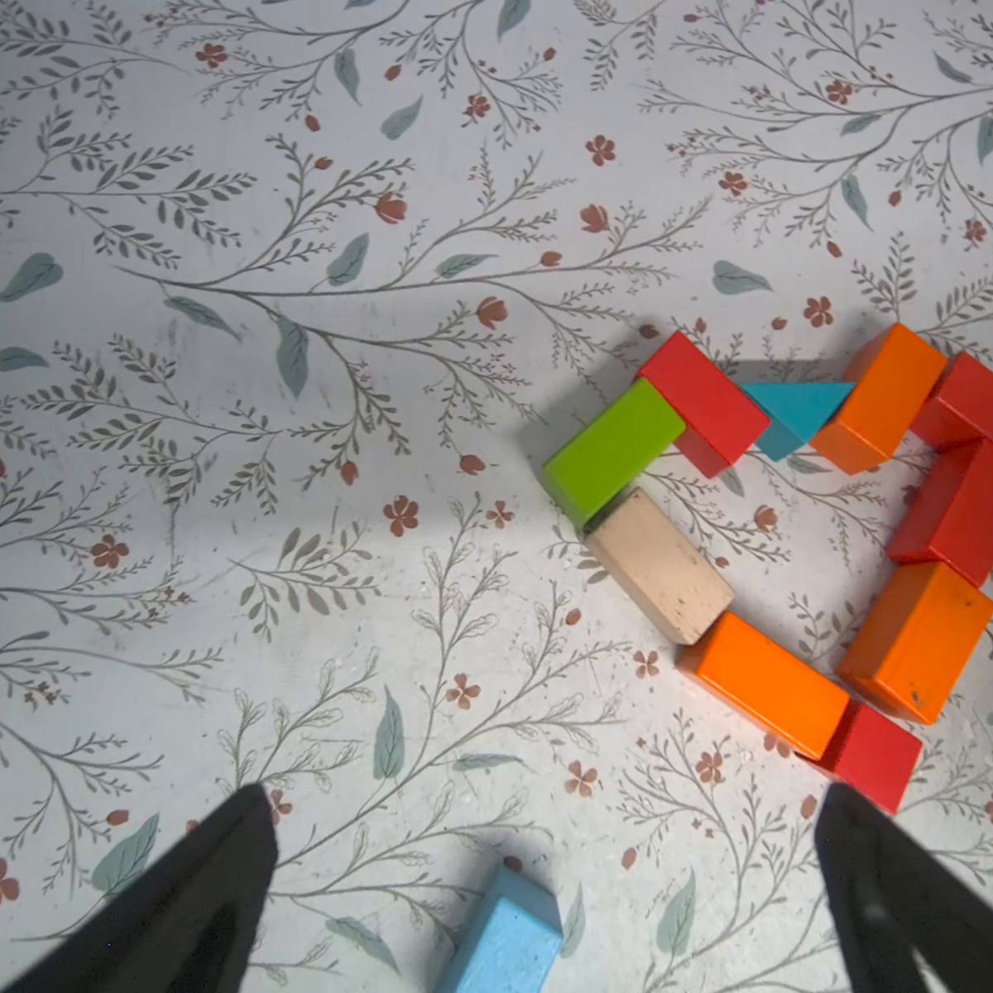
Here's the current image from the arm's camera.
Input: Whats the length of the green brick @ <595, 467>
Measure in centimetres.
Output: Based on the photo, the length of the green brick @ <595, 467> is estimated at 6.4 cm.
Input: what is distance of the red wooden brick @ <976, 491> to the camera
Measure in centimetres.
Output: From the viewpoint of this photo, the red wooden brick @ <976, 491> is 24.9 cm away.
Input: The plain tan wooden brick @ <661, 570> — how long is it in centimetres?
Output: The overall length of the plain tan wooden brick @ <661, 570> works out to 6.0 cm.
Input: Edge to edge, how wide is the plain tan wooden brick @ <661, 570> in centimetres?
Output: The plain tan wooden brick @ <661, 570> is roughly 3.3 cm across.
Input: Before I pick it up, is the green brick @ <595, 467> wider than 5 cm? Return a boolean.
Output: False
